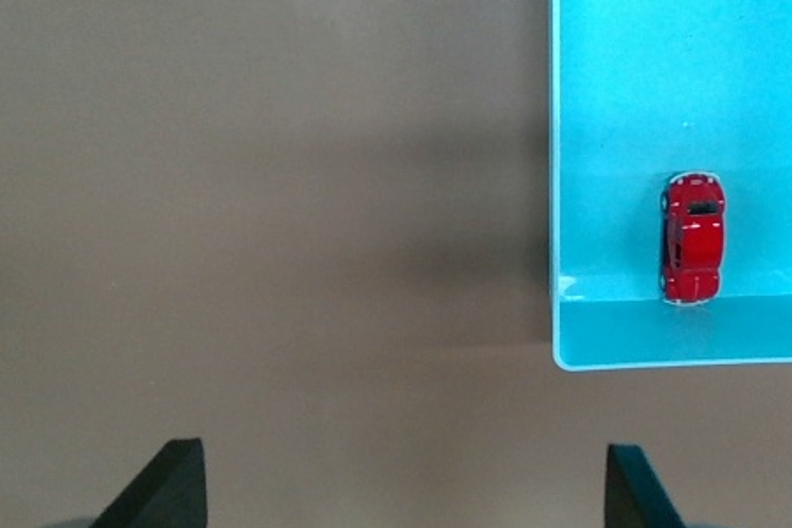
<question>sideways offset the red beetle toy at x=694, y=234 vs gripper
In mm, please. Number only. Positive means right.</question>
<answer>201</answer>
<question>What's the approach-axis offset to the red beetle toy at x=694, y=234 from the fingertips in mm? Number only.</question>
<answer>371</answer>
